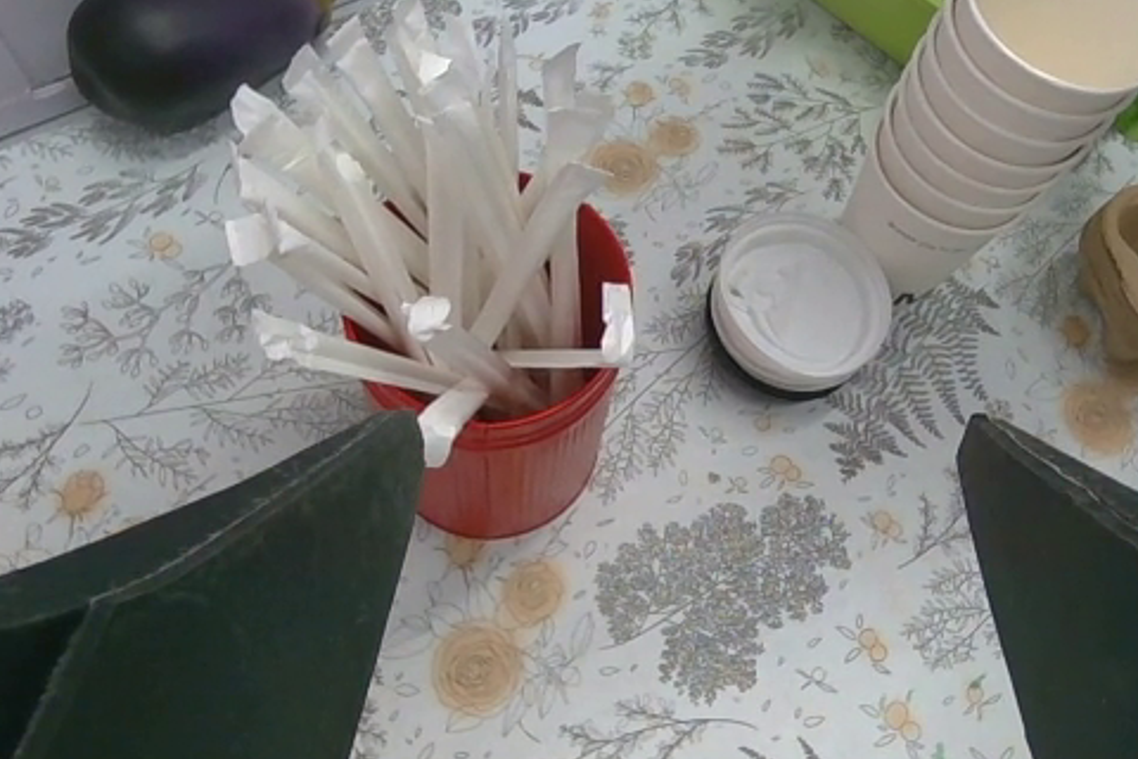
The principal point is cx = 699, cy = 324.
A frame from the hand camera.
how far is the white lid from the camera along each axis (x forward, y right, z up)? give three numbers in m. (0.488, 0.052, 0.018)
Where is the red cup located with respect to the camera? Answer as x, y, z in m, with axes x forward, y right, z up. (0.357, -0.071, -0.056)
